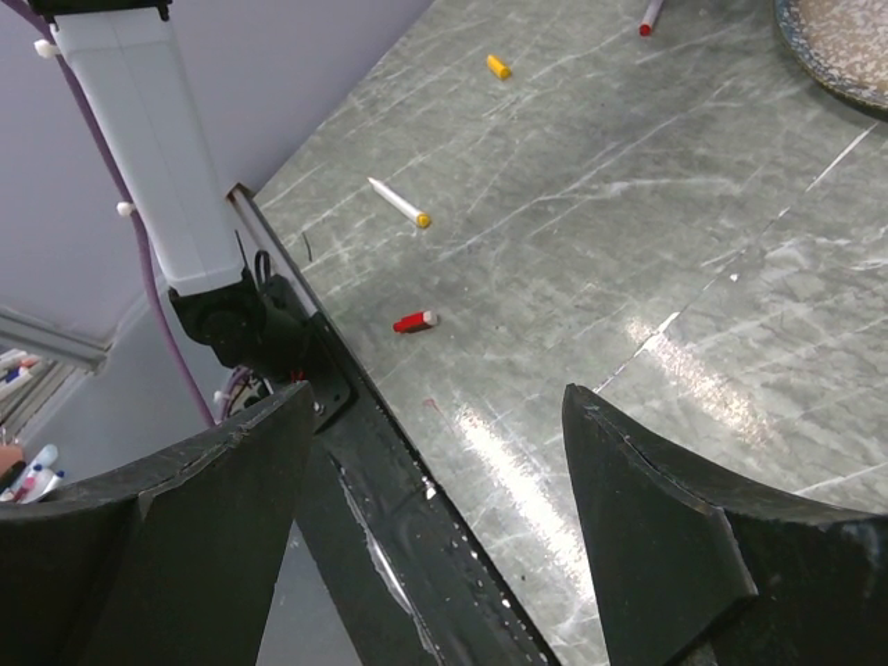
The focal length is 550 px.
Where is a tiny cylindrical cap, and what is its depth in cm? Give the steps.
Position in the image: (414, 322)
Edges: (394, 328), (436, 316)
Span in pixels = sqrt((436 - 394)^2 + (328 - 316)^2) = 44 px
Physical span ≈ 4.0 cm
Depth = focal length * physical span / span in pixels = 550 * 4.0 / 44 = 50.0 cm
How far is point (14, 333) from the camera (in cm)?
64.6
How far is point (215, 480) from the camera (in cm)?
9.1
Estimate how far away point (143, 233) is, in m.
0.389
